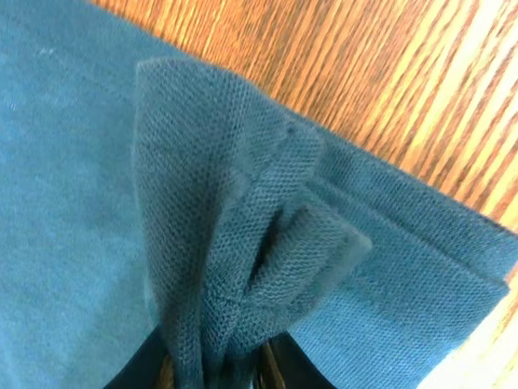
Operator: How much further along its pointing direction must the tool tip go to reach the level of the washed-out-looking blue cloth at pixel x=28, y=227 (centimeters)?
Robot: ~5.1 cm.
Operator: how much do we shift the wrist sideways to center the fingers on the washed-out-looking blue cloth at pixel x=28, y=227
I need it in centimeters.
Robot: Left by 8.1 cm.
